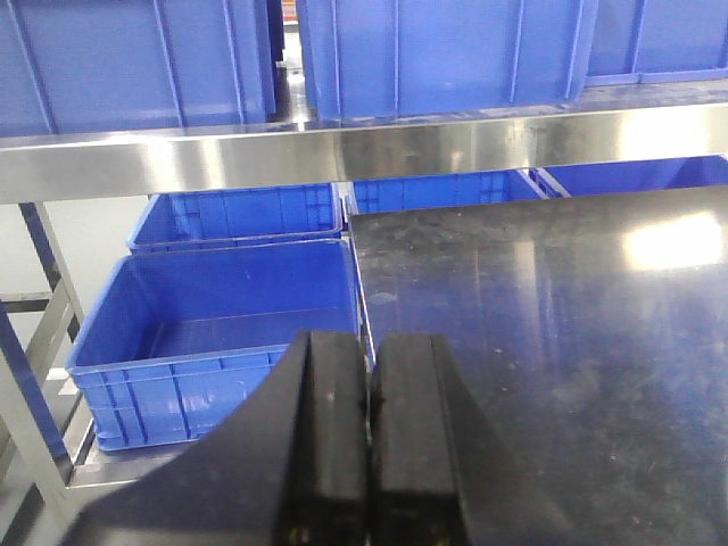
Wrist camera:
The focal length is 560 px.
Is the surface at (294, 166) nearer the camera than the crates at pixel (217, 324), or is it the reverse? the surface at (294, 166)
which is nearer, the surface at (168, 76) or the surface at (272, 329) the surface at (168, 76)
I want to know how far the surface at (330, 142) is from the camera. 21.2 inches
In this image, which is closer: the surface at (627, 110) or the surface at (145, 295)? the surface at (627, 110)
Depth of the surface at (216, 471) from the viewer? 2.8 inches
